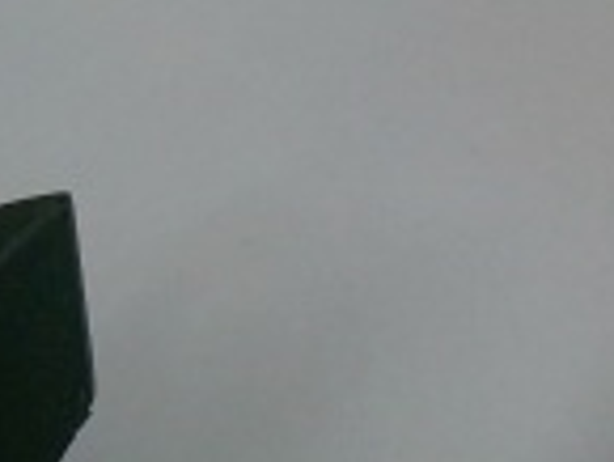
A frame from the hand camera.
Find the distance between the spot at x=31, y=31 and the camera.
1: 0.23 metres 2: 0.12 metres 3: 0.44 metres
1: 0.23 metres

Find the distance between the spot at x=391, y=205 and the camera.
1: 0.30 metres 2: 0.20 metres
2: 0.20 metres

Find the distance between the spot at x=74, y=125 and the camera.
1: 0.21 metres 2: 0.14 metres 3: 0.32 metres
1: 0.21 metres

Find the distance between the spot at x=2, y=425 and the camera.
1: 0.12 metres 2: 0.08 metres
2: 0.08 metres

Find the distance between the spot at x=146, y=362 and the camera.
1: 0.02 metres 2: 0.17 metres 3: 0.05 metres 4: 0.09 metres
2: 0.17 metres

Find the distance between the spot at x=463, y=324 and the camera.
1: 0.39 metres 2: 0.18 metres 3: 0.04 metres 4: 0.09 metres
2: 0.18 metres

